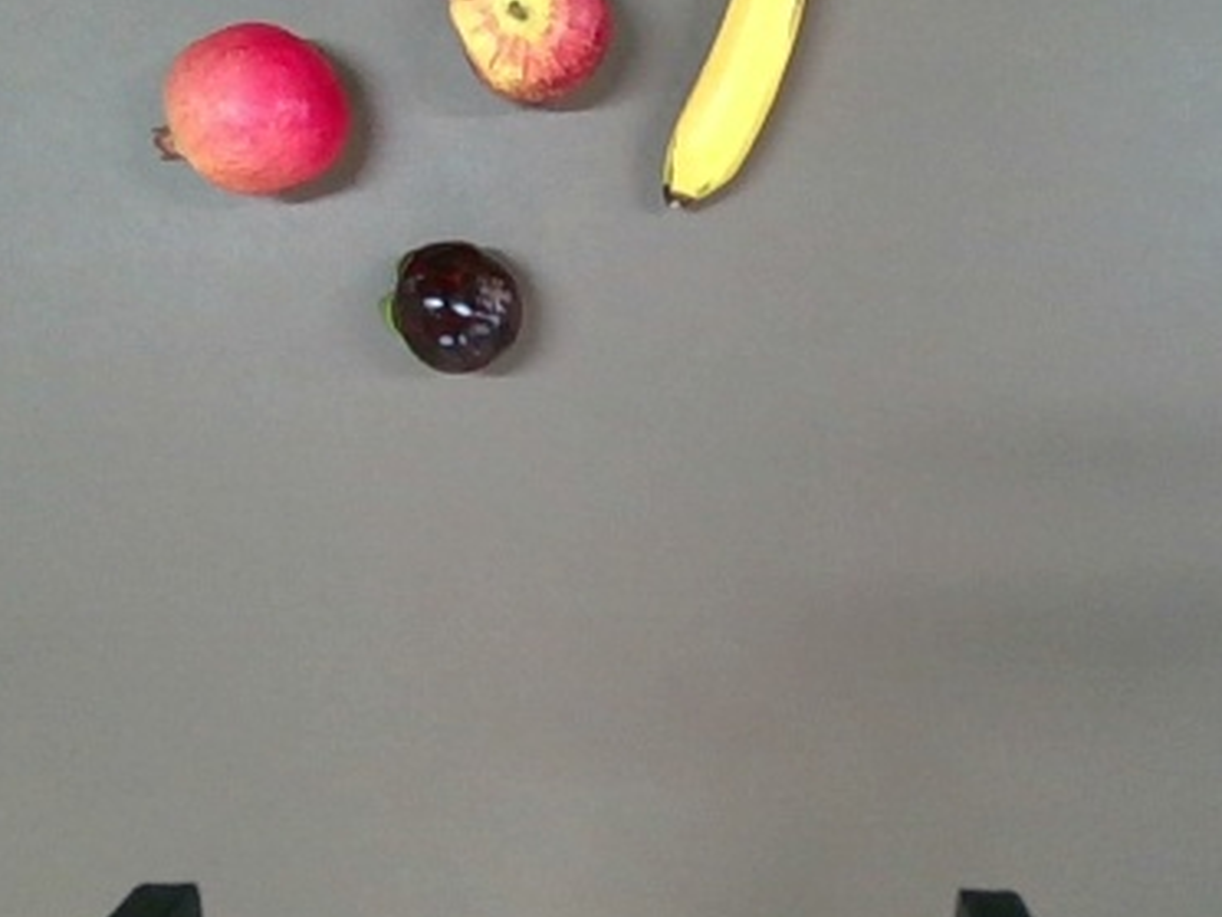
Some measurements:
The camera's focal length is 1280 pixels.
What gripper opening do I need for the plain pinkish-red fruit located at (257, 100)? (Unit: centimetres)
7.8
